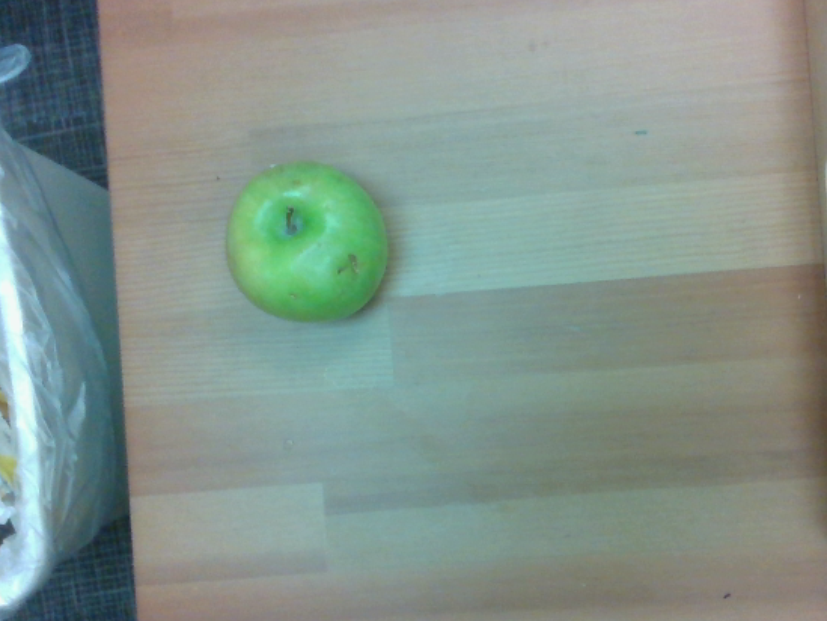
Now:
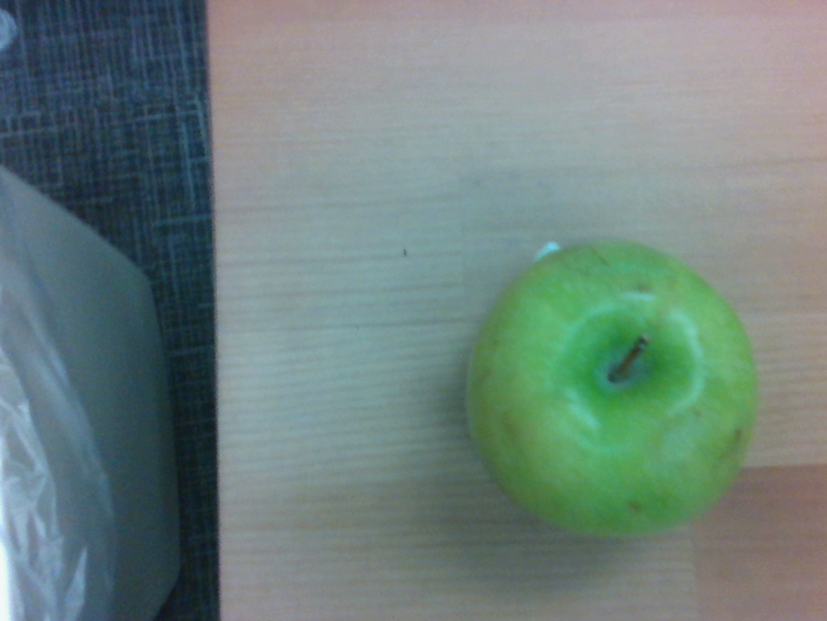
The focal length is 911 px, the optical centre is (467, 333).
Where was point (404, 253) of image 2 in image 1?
[219, 179]
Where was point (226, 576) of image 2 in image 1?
[126, 365]
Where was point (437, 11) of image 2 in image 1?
[232, 32]
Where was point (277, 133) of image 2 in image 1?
[143, 112]
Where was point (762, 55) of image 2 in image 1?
[426, 44]
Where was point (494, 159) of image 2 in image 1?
[270, 119]
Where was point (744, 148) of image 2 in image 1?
[418, 102]
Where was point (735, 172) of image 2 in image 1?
[413, 117]
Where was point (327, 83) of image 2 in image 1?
[170, 81]
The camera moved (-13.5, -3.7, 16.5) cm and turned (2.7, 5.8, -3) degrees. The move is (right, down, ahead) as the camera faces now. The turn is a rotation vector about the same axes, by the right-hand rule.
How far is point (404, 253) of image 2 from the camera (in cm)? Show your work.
Same point in image 1: (219, 179)
Lens distortion: small
Without the rotation = (219, 179) rotated by (-2.7, -5.8, 3) degrees = (127, 203)
Parallax in x = 127 - 404 = -277 px
Pixels from centre = 127 - 467 = -340 px
Depth = (focal length · move right - pixels from centre · move ahead) / parallax = (911 · (-13.5) - (-340) · 16.5) / (-277) = (-12298.5 - (-5610)) / (-277) = -6688.5 / (-277) = 24.1 cm
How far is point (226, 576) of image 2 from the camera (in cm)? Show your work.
Same point in image 1: (126, 365)
Lens distortion: small
Without the rotation = (126, 365) rotated by (-2.7, -5.8, 3) degrees = (13, 389)
Parallax in x = 13 - 226 = -213 px
Pixels from centre = 13 - 467 = -454 px
Depth = (focal length · move right - pixels from centre · move ahead) / parallax = (911 · (-13.5) - (-454) · 16.5) / (-213) = (-12298.5 - (-7491)) / (-213) = -4807.5 / (-213) = 22.6 cm
